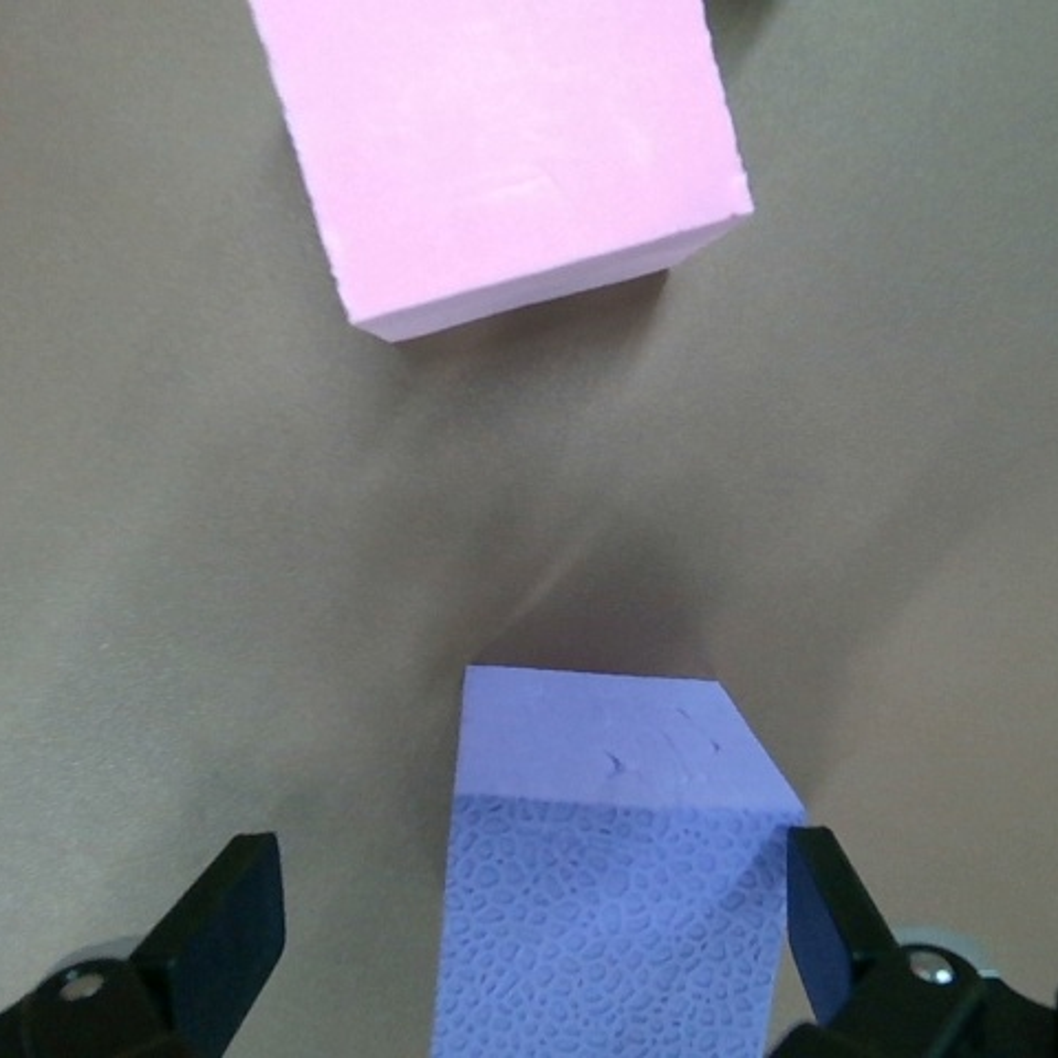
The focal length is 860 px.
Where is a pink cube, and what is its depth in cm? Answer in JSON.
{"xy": [510, 157], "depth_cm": 12.2}
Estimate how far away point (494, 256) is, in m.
0.124
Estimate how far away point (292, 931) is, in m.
0.201
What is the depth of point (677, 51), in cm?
12.2
